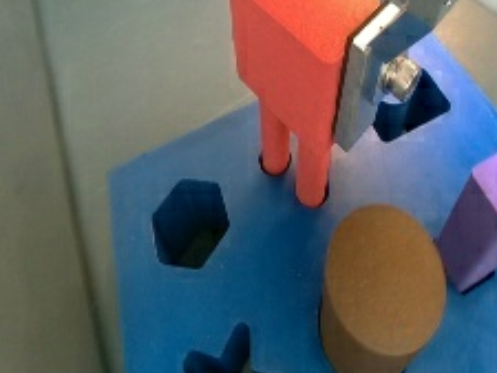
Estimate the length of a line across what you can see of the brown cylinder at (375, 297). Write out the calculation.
Real size ≈ 4.0 cm
Edges: (323, 297), (445, 297)
Size in the image = 445 − 323 = 122 px
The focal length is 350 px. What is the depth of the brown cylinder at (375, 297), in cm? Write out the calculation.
Depth = focal length × real size / size in the image = 350 × 4.0 / 122 = 11.5 cm
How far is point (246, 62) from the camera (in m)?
0.144
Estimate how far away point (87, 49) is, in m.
0.339
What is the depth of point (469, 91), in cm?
21.6
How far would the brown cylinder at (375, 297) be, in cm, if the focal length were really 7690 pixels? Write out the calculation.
Depth = focal length × real size / size in the image = 7690 × 4.0 / 122 = 252.1 cm
